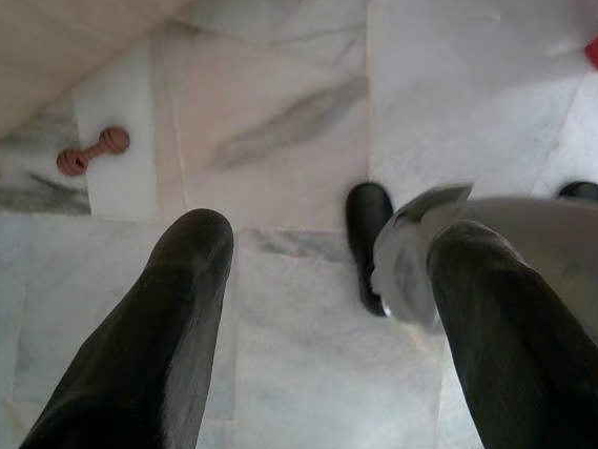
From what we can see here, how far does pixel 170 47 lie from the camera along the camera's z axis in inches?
24.38

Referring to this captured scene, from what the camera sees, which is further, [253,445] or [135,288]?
[253,445]

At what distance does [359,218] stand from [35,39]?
43.6cm

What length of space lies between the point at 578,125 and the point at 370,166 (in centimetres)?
29.9

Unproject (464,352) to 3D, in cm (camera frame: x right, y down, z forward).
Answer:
(3.3, 2.6, 8.6)

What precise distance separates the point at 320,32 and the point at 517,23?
27.4 centimetres

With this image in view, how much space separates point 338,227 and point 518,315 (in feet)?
1.88

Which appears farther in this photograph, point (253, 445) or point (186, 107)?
point (253, 445)

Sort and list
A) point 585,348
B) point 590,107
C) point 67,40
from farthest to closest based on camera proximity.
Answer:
point 590,107 > point 67,40 > point 585,348

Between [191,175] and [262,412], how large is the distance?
15.54 inches

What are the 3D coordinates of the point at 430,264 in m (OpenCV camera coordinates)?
(0.033, 0.010, 0.106)

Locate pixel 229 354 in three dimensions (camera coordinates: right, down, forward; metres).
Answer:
(-0.110, 0.206, 0.679)

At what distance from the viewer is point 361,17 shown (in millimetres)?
598

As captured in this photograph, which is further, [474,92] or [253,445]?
[253,445]

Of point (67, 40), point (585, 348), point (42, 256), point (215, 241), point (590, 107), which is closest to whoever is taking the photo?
point (585, 348)

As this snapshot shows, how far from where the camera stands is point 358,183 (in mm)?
629

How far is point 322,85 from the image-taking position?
0.61 m

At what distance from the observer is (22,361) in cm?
71.4

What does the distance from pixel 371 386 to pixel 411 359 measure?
3.01 inches

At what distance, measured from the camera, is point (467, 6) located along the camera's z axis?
0.59 m

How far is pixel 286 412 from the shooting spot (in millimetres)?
687

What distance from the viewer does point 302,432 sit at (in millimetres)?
690

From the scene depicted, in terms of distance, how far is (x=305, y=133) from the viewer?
62.5 cm
